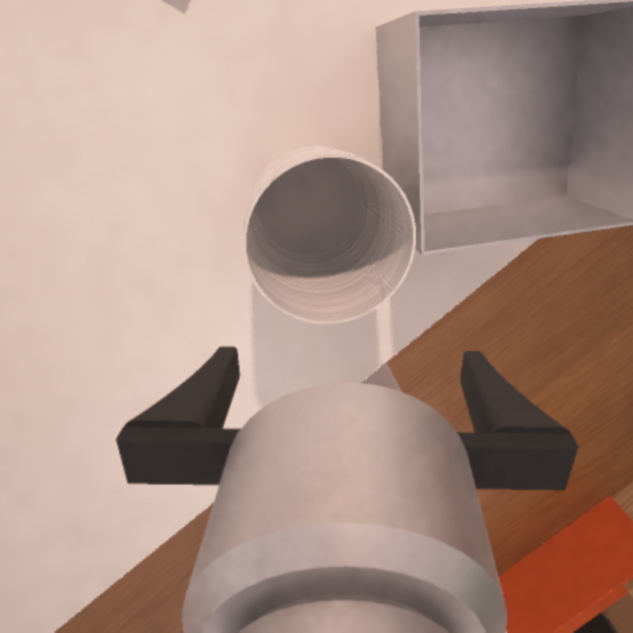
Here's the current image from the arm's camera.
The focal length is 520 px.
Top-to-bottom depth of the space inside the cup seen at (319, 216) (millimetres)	98
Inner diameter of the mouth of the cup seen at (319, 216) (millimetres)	88
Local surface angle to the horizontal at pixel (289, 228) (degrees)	0
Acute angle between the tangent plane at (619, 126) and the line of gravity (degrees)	0
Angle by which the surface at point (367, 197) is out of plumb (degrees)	9
